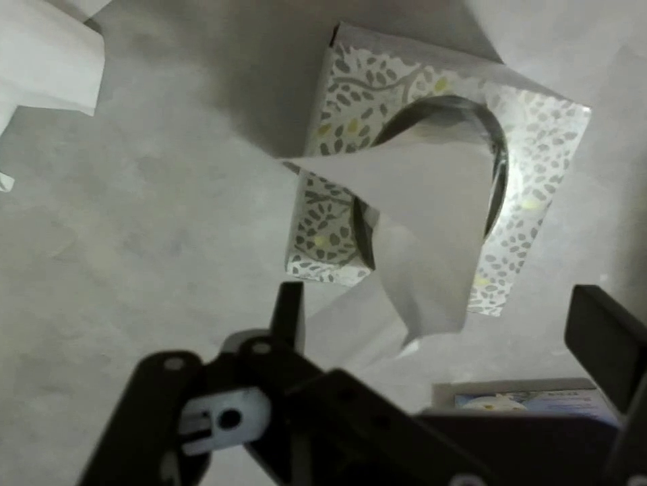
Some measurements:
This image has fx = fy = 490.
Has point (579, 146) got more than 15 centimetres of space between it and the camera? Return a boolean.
True
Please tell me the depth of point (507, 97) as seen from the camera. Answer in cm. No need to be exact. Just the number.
21
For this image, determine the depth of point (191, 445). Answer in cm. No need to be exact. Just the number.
11
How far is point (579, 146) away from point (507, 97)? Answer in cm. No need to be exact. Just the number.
17
